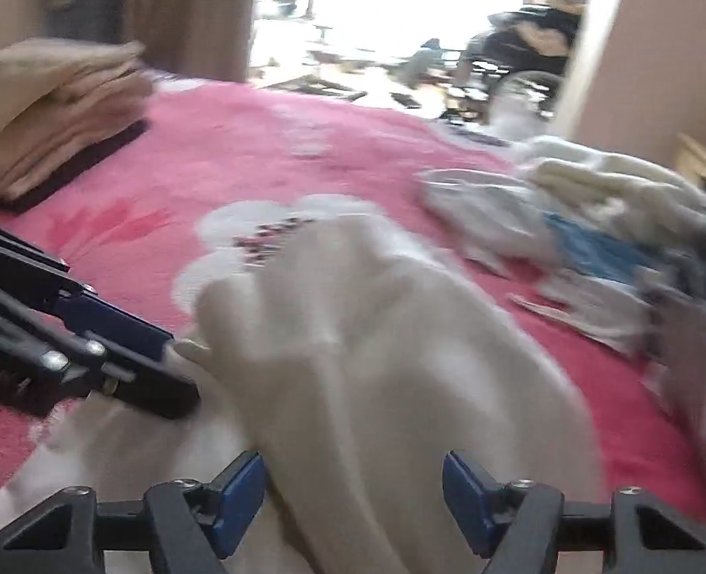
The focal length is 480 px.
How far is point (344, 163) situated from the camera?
59.5 centimetres

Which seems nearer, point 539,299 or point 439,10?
point 539,299

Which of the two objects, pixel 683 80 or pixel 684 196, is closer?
pixel 684 196

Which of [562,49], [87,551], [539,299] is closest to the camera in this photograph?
[87,551]

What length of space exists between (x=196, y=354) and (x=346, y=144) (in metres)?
0.503

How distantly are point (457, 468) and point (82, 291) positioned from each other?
0.542ft

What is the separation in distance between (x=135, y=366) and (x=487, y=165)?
2.001 feet

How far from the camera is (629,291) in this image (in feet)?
1.407

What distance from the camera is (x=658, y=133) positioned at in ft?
4.650

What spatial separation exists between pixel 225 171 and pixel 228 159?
3.4 cm

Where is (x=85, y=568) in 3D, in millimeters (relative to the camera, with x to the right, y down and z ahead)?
(-39, 39, 53)

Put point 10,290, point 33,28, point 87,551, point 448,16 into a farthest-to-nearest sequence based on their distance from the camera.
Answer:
point 448,16 → point 33,28 → point 10,290 → point 87,551

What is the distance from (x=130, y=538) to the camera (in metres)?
0.076

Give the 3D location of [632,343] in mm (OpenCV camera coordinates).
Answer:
(264, 48, 405)

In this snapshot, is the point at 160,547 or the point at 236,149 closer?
the point at 160,547

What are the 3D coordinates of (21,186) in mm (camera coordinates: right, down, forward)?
(-336, -112, 408)

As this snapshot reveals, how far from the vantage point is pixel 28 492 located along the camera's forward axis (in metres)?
0.202

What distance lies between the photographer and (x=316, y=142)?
63.7 cm

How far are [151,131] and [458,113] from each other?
1.833 metres

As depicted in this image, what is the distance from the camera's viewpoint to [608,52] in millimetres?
1349

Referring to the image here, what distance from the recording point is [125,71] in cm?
53.0

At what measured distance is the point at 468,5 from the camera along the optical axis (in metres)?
2.672

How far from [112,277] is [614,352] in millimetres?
439
